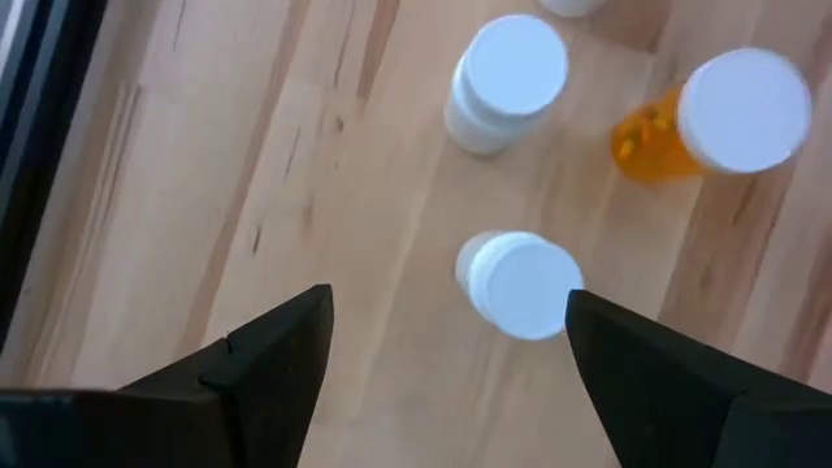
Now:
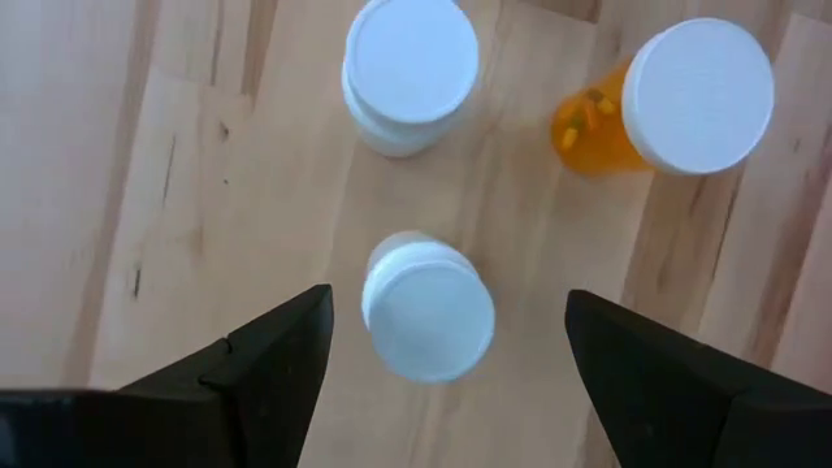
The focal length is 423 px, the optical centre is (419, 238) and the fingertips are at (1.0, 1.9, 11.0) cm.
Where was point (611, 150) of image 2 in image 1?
[663, 160]
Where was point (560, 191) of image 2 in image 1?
[616, 196]
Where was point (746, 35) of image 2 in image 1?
[786, 64]
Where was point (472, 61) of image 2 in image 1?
[559, 72]
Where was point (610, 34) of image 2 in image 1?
[666, 63]
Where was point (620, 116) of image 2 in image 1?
[675, 126]
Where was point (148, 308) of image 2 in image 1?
[263, 265]
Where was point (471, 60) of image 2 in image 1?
[558, 71]
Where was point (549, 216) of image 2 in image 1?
[604, 218]
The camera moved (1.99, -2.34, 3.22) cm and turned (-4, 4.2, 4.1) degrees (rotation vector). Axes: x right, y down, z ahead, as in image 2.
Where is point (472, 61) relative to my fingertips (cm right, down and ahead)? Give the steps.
Match in image 1: (559, 72)
Lens distortion: small
With the camera's turn undone = (559, 72) rotated by (4, -4.2, -4.1) degrees = (516, 32)
Disparity in x = 516 − 472 = 44 px
Pixels from centre = 516 − 419 = 97 px
Depth = (focal length × move right − pixels from centre × move ahead) ÷ disparity = (423 × 1.99 − 97 × 3.22) ÷ 44 = (841.77 − 312.34) ÷ 44 = 529.43 ÷ 44 = 12.0 cm
Right of the camera = (x − centre x) × depth ÷ focal length = (472 − 419) × 12.0 ÷ 423 = 1.5 cm
Down from the camera = (y − centre y) × depth ÷ focal length = (61 − 238) × 12.0 ÷ 423 = -5.0 cm
Offset = (right, down, depth) − fingertips = (1.5, -5.0, 12.0) − (1.0, 1.9, 11.0) = (0.5, -6.9, 1.0) cm
Between the fingers? no
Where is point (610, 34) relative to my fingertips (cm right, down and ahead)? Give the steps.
Match in image 1: (666, 63)
Lens distortion: small
With the camera's turn undone = (666, 63) rotated by (4, -4.2, -4.1) degrees = (619, 19)
Disparity in y = 19 − 34 = -15 px
Pixels from centre = 19 − 238 = -219 px
Depth = (focal length × move down − pixels from centre × move ahead) ÷ disparity = (423 × (-2.34) − (-219) × 3.22) ÷ (-15) = (-989.82 − (-705.18)) ÷ (-15) = -284.64 ÷ (-15) = 19.0 cm
Right of the camera ≈ 8.7 cm
Down from the camera ≈ -9.3 cm
Offset = (right, down, depth) − fingertips = (8.7, -9.3, 19.0) − (1.0, 1.9, 11.0) = (7.7, -11.2, 8.0) cm
Between the fingers? no
